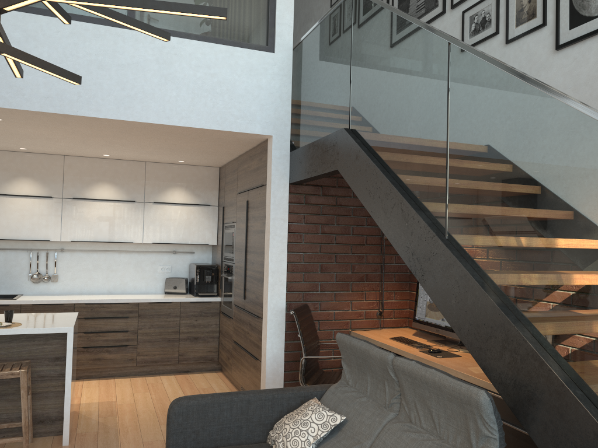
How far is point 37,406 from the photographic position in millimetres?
3868

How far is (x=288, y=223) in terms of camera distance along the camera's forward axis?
4.38 meters

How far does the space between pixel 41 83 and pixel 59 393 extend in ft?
7.57

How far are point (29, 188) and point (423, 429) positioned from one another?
4.92 m

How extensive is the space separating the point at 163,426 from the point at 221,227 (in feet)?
8.23

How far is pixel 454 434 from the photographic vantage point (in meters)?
2.08

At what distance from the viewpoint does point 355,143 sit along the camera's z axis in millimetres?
3238

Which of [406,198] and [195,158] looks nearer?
[406,198]

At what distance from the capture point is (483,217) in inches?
86.1

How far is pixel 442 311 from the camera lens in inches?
92.8

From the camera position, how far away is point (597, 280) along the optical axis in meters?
1.68

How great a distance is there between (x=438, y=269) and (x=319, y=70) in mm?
2143

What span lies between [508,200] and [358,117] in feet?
4.79

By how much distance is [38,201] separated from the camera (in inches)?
219

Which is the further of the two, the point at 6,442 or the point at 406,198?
the point at 6,442

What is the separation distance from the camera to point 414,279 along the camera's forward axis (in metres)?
4.70

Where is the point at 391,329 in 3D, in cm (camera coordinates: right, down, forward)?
(83, 95, 463)

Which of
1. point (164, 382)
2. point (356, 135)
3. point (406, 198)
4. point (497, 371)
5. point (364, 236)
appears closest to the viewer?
point (497, 371)

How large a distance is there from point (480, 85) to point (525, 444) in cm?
181

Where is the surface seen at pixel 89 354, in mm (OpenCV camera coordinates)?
(-2217, 1385, 5469)

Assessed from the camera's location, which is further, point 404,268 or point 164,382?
point 164,382

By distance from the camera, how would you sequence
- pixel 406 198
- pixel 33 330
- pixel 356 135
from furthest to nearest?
pixel 33 330 → pixel 356 135 → pixel 406 198

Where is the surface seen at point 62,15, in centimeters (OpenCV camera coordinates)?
(-78, -69, 172)
